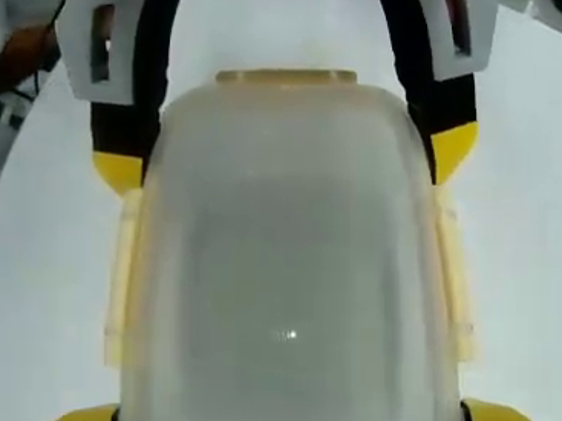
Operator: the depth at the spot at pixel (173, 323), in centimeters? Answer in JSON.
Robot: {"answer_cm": 11}
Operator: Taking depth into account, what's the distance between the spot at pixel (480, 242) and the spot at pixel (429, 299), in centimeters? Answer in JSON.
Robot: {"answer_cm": 10}
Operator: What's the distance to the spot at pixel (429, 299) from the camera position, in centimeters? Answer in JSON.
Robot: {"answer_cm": 11}
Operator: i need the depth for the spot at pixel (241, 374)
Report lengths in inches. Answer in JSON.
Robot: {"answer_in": 4}
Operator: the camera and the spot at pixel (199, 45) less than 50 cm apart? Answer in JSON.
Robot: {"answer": true}
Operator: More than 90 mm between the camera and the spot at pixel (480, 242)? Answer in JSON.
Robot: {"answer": true}
